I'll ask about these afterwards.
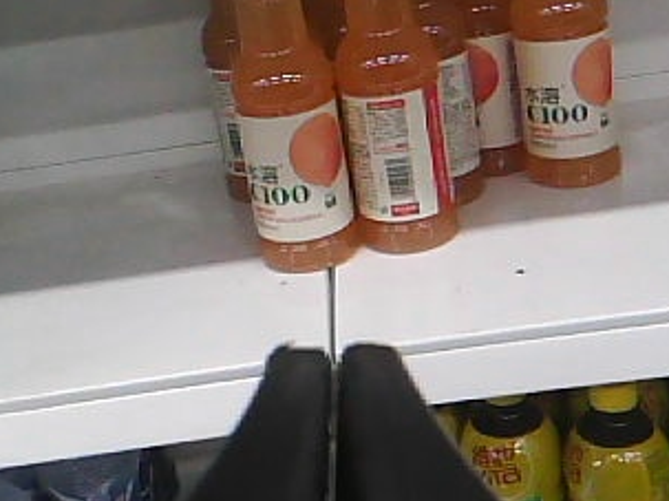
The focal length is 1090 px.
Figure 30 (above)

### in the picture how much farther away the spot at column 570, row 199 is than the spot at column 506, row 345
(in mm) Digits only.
141

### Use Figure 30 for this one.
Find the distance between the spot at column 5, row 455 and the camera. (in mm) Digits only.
595

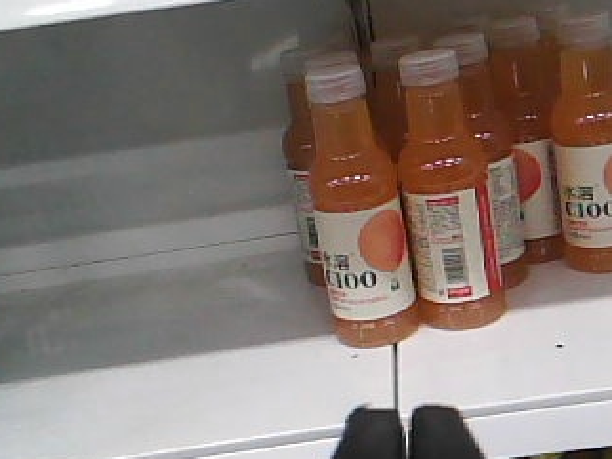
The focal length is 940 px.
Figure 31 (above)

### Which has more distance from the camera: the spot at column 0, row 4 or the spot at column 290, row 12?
spot at column 290, row 12

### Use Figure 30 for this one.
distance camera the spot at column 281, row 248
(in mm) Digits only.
681

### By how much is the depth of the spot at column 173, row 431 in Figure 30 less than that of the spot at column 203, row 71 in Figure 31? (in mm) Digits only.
271

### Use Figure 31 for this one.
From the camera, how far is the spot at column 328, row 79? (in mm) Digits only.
633

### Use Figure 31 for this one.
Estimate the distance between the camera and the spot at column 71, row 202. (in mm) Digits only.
912

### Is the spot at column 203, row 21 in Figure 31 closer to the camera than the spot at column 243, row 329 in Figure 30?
No

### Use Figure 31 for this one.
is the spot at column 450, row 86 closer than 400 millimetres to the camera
No

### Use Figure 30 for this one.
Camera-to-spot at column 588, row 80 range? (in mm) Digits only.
704

